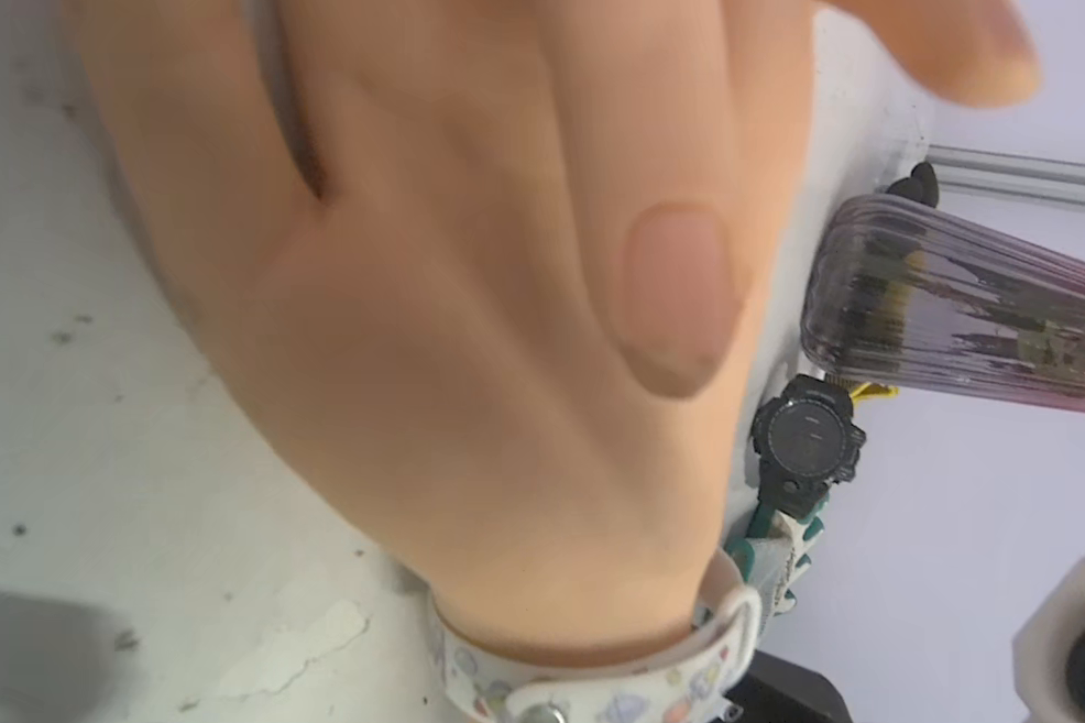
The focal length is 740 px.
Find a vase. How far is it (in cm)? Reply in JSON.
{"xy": [951, 308], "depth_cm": 41.0}
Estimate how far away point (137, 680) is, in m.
0.10
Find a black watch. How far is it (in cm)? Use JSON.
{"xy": [804, 436], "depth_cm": 38.8}
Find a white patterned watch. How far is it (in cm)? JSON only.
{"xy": [555, 711], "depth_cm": 12.7}
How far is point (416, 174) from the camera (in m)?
0.09
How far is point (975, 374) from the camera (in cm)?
40.9
